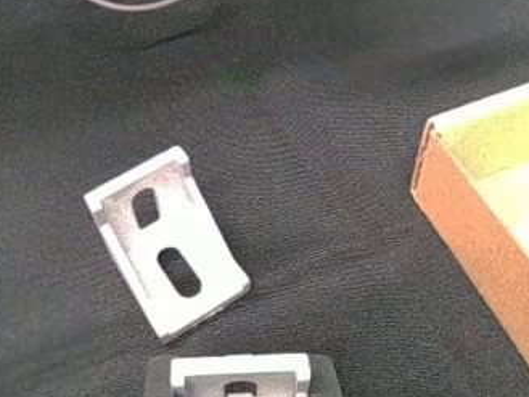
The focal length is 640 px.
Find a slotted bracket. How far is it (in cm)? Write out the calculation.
Pixel: (163, 243)
Endpoints: (130, 170), (206, 319)
Apparent size = √((206 - 130)² + (319 - 170)²) = 167 px
Physical size ≈ 5.5 cm
Depth = focal length × physical size / apparent size = 640 × 5.5 / 167 = 21.1 cm
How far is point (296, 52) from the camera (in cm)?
28.8
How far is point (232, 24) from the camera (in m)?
0.30
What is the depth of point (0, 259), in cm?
23.7
